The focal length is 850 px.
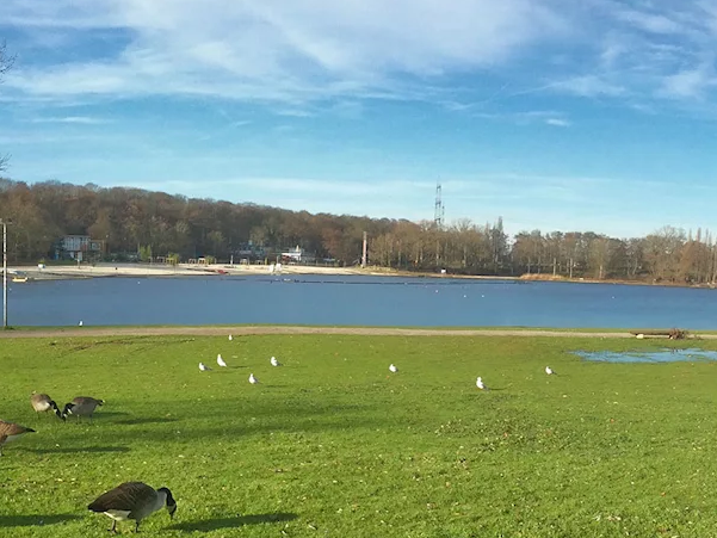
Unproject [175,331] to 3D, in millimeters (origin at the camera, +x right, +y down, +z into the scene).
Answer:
(-7819, 2664, 35738)

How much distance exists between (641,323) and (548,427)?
5424cm

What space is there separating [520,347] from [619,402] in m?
14.3

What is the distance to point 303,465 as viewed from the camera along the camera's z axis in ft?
38.7

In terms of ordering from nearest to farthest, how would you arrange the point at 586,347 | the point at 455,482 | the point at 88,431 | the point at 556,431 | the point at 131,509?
the point at 131,509, the point at 455,482, the point at 88,431, the point at 556,431, the point at 586,347

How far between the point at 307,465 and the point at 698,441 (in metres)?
7.44

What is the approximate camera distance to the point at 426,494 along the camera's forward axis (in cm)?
1052

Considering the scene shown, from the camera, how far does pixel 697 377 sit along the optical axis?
2722 cm

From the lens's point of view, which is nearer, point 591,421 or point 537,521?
point 537,521

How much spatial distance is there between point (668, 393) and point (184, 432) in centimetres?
1402

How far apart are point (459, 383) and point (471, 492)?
12.6 metres

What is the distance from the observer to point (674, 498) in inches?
439

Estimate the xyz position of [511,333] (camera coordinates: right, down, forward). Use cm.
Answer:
(703, 311, 4203)

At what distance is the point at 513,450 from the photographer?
13947 mm

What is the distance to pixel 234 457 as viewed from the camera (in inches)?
480

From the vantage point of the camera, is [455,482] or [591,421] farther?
[591,421]

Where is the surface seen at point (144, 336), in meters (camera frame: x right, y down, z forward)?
(-8.41, 2.69, 32.72)

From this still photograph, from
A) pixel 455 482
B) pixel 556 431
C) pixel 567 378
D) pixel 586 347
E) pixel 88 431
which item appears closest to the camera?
pixel 455 482

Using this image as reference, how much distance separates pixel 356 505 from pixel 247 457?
2903 mm

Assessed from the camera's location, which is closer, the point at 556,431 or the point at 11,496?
the point at 11,496

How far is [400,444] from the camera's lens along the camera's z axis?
13.9m

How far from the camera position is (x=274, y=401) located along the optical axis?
18.3 meters

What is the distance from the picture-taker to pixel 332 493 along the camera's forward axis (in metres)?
10.3
